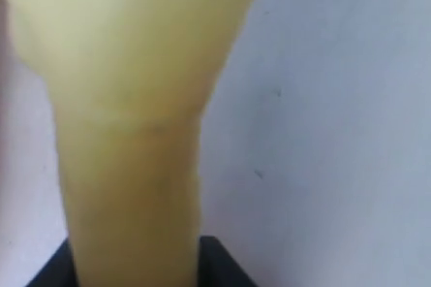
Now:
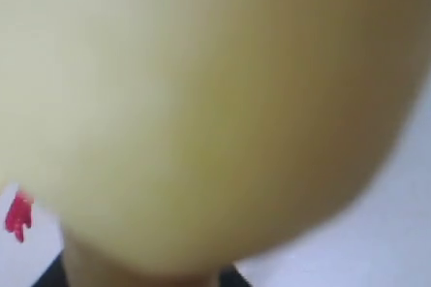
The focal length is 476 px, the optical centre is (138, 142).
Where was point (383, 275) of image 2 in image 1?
out of view
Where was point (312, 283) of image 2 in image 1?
out of view
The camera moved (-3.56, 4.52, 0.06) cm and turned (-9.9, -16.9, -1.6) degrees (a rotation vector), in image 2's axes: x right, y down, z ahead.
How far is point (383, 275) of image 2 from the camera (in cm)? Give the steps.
Same point in image 1: out of view, so can't triangulate
Depth: about 26.1 cm
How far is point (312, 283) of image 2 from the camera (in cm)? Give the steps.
Same point in image 1: out of view, so can't triangulate
Depth: about 28.1 cm
